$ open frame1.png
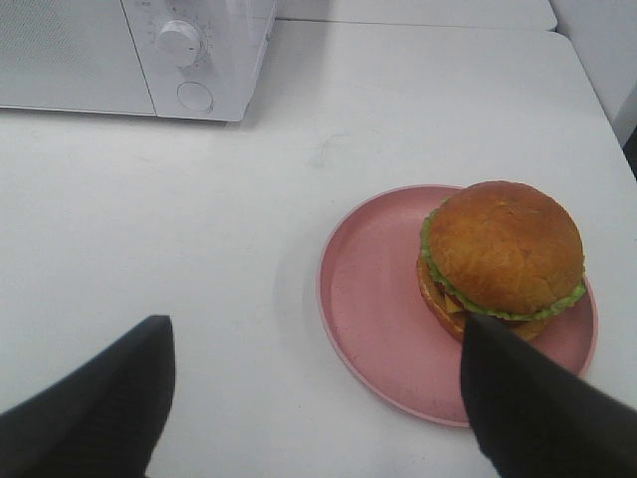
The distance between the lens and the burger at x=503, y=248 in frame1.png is 0.31 meters.
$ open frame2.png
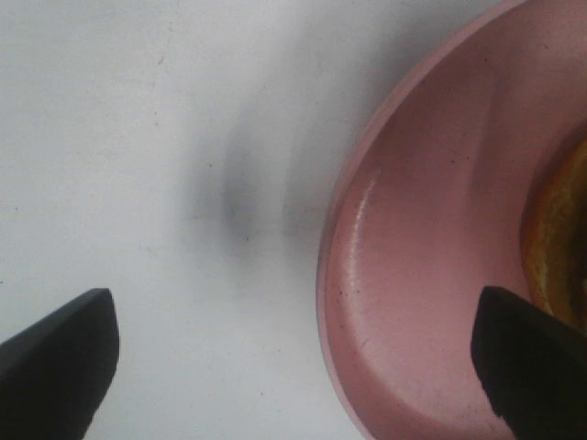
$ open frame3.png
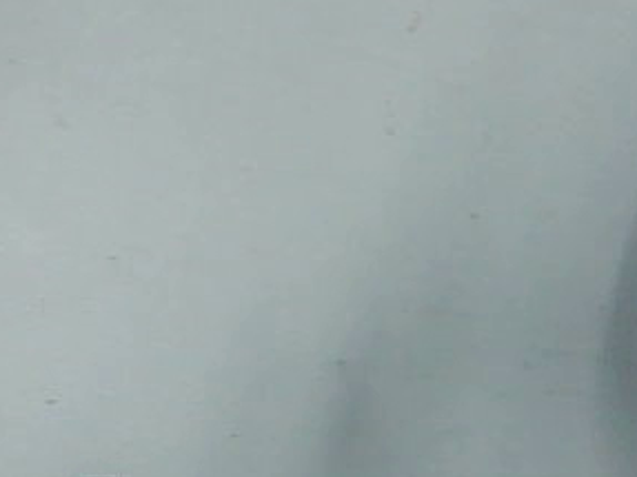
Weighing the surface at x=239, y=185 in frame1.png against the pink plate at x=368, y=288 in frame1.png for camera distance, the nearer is the pink plate at x=368, y=288 in frame1.png.
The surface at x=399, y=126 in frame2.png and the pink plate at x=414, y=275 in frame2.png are 0.06 meters apart.
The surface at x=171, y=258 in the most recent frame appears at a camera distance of 0.22 meters.
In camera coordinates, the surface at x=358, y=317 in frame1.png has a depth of 0.39 meters.
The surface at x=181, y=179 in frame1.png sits 0.49 meters from the camera.
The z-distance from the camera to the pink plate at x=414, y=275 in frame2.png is 0.19 meters.
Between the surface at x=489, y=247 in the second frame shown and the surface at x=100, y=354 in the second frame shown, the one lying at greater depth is the surface at x=489, y=247 in the second frame shown.
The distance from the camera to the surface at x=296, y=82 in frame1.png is 0.59 meters.
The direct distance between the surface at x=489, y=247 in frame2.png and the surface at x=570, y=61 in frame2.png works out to 0.07 meters.
